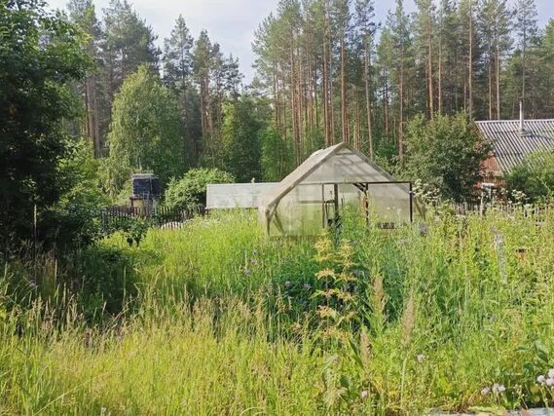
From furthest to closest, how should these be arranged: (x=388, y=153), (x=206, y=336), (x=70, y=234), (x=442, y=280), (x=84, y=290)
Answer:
(x=388, y=153), (x=70, y=234), (x=84, y=290), (x=442, y=280), (x=206, y=336)

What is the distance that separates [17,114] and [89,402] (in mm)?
4975

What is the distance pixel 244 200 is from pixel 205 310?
18.1 m

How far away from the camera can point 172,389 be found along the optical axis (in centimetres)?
245

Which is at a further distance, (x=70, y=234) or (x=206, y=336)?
(x=70, y=234)

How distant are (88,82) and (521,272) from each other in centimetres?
3986

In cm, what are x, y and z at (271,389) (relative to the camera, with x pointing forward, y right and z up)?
(243, -3, -84)

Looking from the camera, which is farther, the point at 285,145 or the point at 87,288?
the point at 285,145

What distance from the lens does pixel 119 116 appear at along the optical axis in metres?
31.4

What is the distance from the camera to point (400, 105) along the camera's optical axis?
1459 inches

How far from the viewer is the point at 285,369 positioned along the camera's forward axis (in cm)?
243

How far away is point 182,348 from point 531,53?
45256mm

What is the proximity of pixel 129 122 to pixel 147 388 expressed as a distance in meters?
30.9

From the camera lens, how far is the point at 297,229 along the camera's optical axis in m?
9.08

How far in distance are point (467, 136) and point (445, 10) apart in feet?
67.7

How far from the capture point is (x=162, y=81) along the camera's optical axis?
43.2 m

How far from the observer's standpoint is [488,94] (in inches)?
1552

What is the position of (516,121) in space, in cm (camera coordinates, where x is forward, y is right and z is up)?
(2832, 1282, 464)

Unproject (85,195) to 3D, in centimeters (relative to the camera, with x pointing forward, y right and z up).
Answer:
(855, -316, 21)

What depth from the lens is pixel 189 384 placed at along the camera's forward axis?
8.40 ft

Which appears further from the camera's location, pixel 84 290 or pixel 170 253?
pixel 170 253

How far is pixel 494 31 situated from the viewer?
1521 inches

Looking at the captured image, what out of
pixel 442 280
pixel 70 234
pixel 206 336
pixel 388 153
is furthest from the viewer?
pixel 388 153
